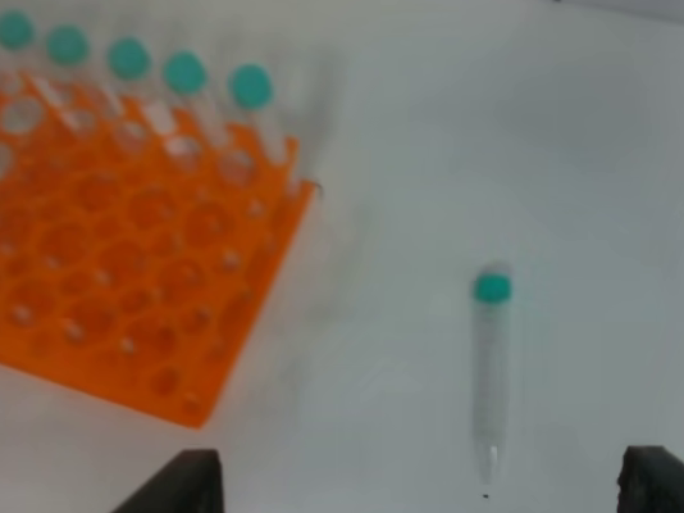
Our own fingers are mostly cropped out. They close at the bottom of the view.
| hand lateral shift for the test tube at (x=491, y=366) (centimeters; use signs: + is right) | +5.3 |
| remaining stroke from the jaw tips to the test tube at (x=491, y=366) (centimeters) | 29.1 |
